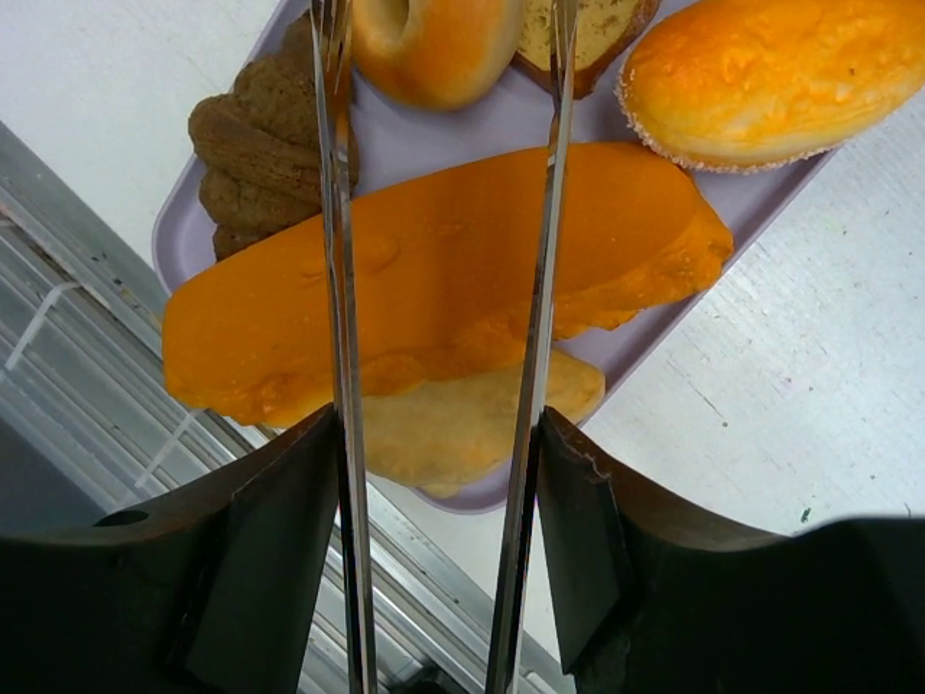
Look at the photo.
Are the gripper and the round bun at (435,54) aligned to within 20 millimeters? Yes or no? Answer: No.
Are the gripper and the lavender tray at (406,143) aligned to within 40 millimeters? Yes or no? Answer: Yes.
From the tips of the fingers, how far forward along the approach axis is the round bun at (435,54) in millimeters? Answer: 128 millimeters.
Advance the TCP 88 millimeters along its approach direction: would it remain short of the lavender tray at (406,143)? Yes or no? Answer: Yes.
